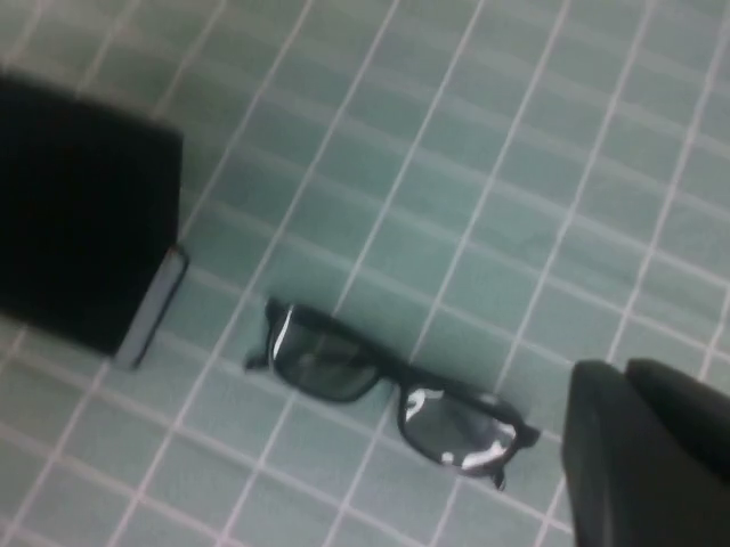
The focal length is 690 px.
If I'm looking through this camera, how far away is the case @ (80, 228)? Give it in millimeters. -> 348 millimeters
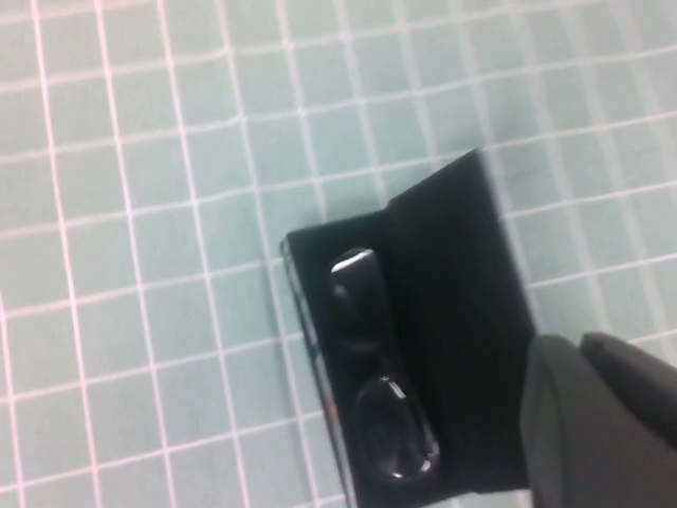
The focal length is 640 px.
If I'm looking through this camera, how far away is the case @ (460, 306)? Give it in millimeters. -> 340 millimeters
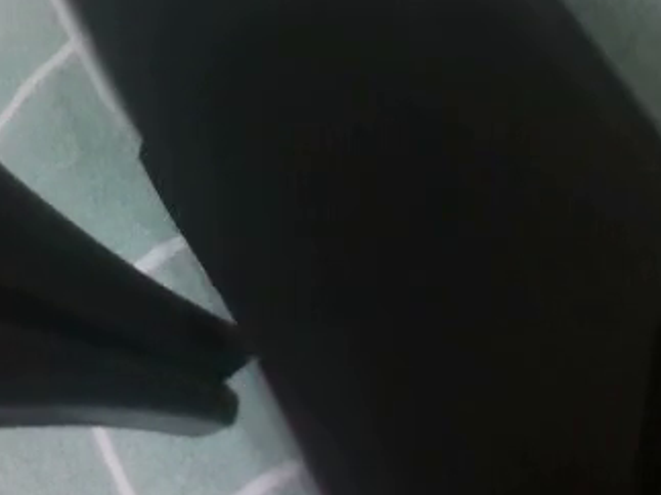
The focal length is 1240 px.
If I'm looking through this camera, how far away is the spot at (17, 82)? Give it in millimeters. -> 265 millimeters
